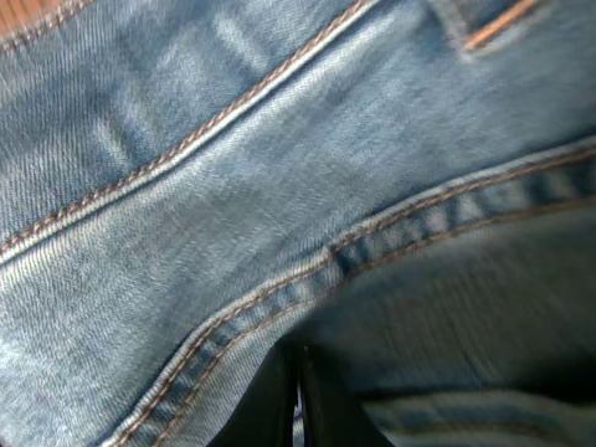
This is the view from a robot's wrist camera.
* **depth of the surface at column 512, row 129:** 4 inches
* **depth of the surface at column 446, row 57:** 4 inches
* **depth of the surface at column 41, row 198:** 5 inches
* **depth of the surface at column 36, row 97:** 5 inches
* **depth of the surface at column 60, row 243:** 5 inches
